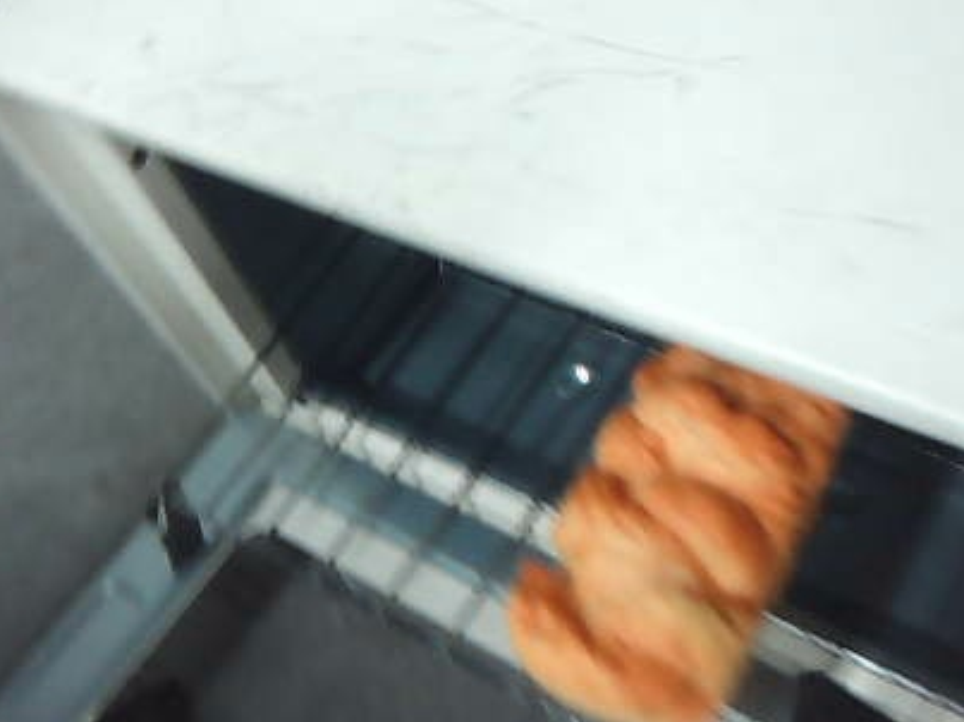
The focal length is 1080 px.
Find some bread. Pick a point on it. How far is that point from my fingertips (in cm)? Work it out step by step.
Where the fingertips would meet: at (498, 712), depth ≈ 12.3 cm
Bread: at (680, 529), depth ≈ 24.7 cm
Ahead = object depth − fingertip depth = 24.7 − 12.3 = 12.4 cm
Right of the fingertips ≈ 4.3 cm
Down from the fingertips ≈ -1.2 cm
Straight-line distance = √(ahead² + right² + down²) = √(12.4² + 4.3² + (-1.2)²) = 13.2 cm
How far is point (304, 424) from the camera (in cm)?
38.9
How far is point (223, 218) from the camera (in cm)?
32.4
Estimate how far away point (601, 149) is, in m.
0.20
